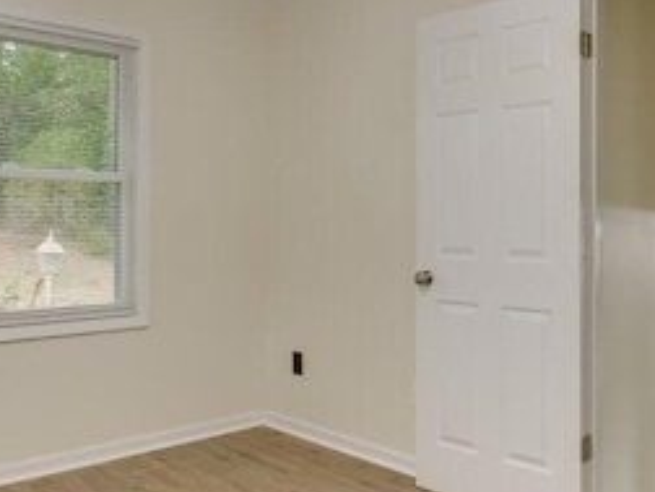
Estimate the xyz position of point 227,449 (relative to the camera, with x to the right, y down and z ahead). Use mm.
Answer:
(-520, 1069, 4271)

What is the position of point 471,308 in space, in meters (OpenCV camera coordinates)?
(0.65, 0.27, 3.40)

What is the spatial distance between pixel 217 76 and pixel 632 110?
2356 millimetres

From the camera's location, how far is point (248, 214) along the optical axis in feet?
15.3

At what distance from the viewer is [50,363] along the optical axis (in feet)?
12.9

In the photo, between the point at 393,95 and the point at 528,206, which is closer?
the point at 528,206

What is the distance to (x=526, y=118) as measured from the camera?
3.13 meters

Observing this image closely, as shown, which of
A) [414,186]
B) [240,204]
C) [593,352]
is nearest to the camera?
[593,352]

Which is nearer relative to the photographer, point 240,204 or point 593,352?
point 593,352

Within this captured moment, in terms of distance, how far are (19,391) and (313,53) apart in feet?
7.66

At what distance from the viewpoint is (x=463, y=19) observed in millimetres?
3354

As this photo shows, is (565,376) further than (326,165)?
No

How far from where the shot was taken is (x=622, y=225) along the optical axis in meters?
3.35

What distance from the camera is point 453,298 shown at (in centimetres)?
348

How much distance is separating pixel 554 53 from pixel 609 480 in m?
1.94

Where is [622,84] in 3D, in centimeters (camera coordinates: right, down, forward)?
(135, -74, 335)

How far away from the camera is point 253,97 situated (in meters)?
4.66

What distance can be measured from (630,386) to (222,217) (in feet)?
7.91

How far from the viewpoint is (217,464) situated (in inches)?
158

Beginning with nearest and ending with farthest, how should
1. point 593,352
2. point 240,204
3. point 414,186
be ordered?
point 593,352 < point 414,186 < point 240,204

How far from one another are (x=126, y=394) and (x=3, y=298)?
2.65 ft

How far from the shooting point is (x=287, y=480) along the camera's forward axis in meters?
3.77

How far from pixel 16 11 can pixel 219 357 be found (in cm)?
216
